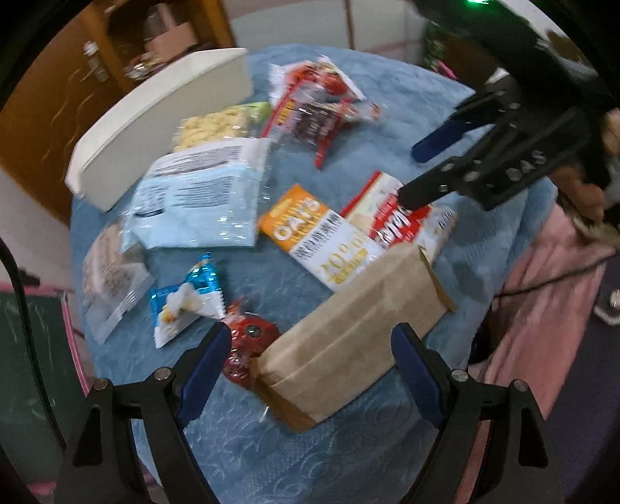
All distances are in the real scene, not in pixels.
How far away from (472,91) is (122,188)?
571 mm

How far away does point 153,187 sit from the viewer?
0.19m

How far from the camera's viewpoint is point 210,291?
0.507 ft

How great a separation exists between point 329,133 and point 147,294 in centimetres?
22.2

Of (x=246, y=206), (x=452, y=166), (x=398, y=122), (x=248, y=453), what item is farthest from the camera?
(x=398, y=122)

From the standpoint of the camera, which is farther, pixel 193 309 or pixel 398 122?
pixel 398 122

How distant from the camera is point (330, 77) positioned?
219 millimetres

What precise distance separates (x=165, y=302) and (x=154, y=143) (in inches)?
8.93

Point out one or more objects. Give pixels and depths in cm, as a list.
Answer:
- large pale blue bag [202, 194]: 17.9 cm
- blue-white wrapper [186, 302]: 14.5 cm
- brown paper bag [349, 341]: 11.9 cm
- white bin [155, 116]: 21.4 cm
- small red candy [248, 349]: 12.7 cm
- blue cloth-covered table [407, 97]: 24.7 cm

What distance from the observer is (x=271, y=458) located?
11.9 cm

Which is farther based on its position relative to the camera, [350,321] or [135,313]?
[135,313]

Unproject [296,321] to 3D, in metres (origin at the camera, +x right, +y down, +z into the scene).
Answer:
(-0.008, 0.039, 0.157)

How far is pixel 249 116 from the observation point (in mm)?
237

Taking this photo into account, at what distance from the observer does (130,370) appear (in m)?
0.16

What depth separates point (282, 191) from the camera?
0.20m

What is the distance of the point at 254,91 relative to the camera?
12.06 inches

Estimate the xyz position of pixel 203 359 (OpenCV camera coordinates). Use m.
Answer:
(-0.043, 0.040, 0.086)

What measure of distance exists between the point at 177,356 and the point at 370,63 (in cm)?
51.3
